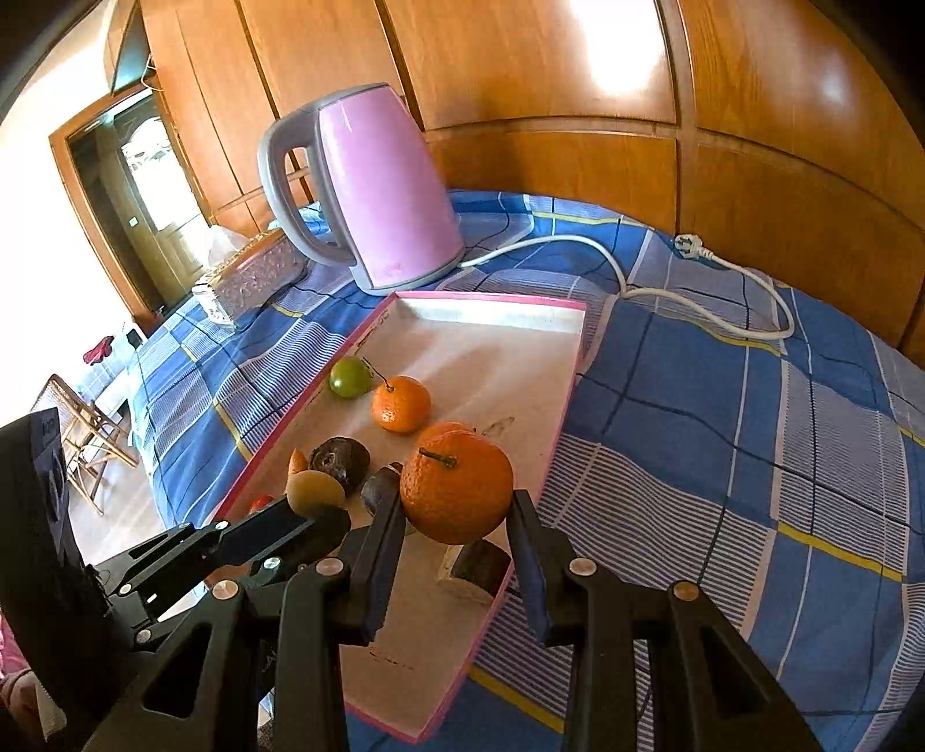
(1) Judging by the photo, is the green fruit at (351, 377) more to the left or more to the right than the blue checked cloth at (647, 486)?
Solution: left
(2) Consider the pink kettle. Is the blue checked cloth at (647, 486) to its right or its left in the image?
Solution: right
(3) Consider the pink-rimmed tray at (496, 361). Is the green fruit at (351, 377) to its right or its left in the image?
Solution: left
(4) Find the blue checked cloth at (647, 486) in the image. Is the large orange at (457, 481) to the right or left of it?
Solution: left
